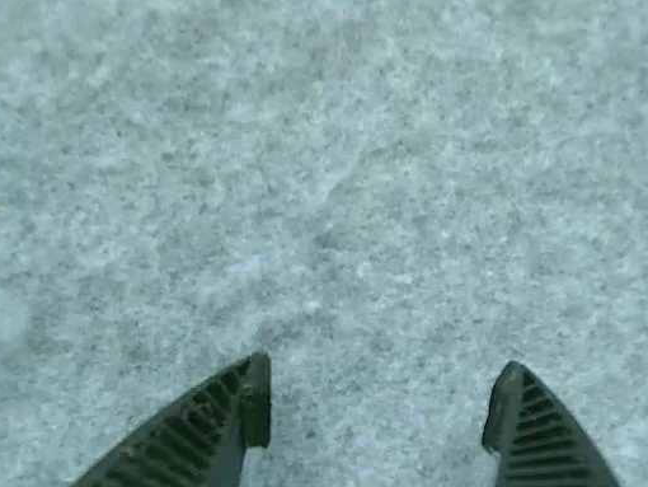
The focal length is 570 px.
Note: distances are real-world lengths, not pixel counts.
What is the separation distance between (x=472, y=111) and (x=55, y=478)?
12.1cm

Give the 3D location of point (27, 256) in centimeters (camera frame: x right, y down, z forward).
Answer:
(-6.3, 0.3, 12.1)

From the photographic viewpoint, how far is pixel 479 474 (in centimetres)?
12.7

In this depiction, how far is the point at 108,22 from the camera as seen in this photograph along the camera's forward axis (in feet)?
0.413

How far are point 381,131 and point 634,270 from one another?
6.6 cm

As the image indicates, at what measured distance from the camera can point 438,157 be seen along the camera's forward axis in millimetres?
132

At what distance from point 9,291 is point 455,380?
99 mm

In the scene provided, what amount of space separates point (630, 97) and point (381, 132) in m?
0.059

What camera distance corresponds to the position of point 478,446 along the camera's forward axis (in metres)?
0.127

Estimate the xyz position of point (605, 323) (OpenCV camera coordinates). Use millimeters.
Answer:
(64, 18, 132)

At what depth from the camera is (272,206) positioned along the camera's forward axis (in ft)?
0.416

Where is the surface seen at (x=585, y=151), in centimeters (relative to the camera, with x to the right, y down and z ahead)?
(6.0, -2.1, 13.5)

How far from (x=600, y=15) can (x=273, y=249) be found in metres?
0.093

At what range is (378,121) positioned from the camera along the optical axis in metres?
0.131

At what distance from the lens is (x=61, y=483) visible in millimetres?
119

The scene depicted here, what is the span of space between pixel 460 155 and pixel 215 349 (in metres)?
0.070

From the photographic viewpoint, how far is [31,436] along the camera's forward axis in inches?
4.66

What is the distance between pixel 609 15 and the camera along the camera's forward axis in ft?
0.452
